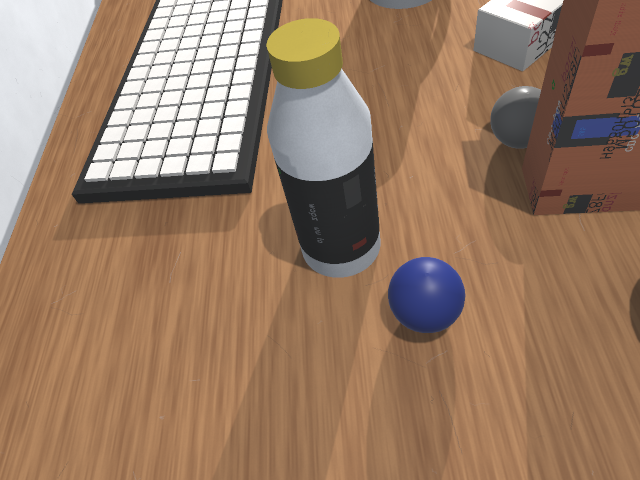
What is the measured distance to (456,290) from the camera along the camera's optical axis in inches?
10.03

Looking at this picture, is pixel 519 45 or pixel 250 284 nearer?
pixel 250 284

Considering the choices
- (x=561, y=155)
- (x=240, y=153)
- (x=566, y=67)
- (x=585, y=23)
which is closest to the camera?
(x=585, y=23)

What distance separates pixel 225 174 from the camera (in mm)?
354

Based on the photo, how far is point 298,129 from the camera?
22.3 centimetres

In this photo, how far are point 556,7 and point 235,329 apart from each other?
1.061ft

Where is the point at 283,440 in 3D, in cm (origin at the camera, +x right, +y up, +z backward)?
(-1.8, -10.0, -25.6)

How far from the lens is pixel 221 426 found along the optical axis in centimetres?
26.4

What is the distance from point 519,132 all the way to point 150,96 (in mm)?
282

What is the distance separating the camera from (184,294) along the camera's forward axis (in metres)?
0.316

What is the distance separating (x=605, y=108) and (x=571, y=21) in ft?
0.146

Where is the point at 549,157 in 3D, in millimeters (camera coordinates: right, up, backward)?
(124, 45, -277)

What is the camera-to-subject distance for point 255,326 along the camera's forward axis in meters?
0.296

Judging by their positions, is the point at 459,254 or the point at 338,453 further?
the point at 459,254

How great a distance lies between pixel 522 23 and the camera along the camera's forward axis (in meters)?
0.370

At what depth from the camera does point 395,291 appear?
0.261 m

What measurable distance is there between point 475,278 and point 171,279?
18.5cm
